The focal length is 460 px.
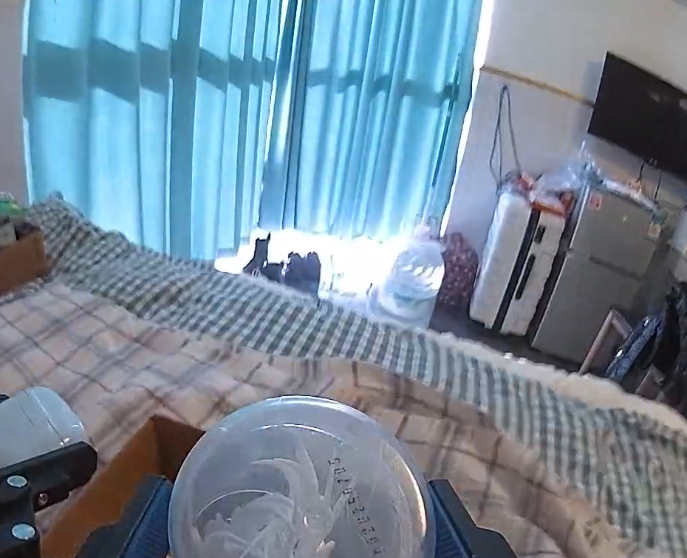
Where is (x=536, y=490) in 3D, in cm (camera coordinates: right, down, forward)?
(18.3, 18.4, 35.9)

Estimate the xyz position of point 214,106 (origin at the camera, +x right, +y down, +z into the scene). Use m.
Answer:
(-0.471, -0.680, 1.622)

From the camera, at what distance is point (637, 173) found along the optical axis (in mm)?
1837

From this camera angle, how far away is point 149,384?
0.427 m

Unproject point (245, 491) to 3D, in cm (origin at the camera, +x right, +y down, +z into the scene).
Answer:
(-2.2, 4.9, 9.5)

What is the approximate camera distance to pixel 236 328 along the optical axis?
56.9cm

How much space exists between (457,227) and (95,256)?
1.877m

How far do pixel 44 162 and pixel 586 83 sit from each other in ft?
7.038

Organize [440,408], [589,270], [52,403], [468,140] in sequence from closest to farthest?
[52,403] < [440,408] < [589,270] < [468,140]

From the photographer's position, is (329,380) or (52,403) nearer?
(52,403)

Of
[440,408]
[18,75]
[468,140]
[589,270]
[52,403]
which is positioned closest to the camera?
[52,403]

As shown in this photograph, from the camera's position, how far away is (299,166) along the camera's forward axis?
7.824 ft

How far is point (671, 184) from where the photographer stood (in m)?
1.799

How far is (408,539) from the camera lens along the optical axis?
91 millimetres

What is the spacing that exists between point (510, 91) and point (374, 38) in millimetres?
696

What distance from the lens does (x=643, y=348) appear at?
1.132 meters

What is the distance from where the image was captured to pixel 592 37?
168.5cm

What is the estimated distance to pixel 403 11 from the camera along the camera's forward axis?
1.972 metres

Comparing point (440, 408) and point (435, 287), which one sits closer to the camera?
point (440, 408)

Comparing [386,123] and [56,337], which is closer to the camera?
[56,337]

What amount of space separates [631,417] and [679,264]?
1.674 metres

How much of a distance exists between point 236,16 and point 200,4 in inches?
10.22

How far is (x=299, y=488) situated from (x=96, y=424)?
332 mm
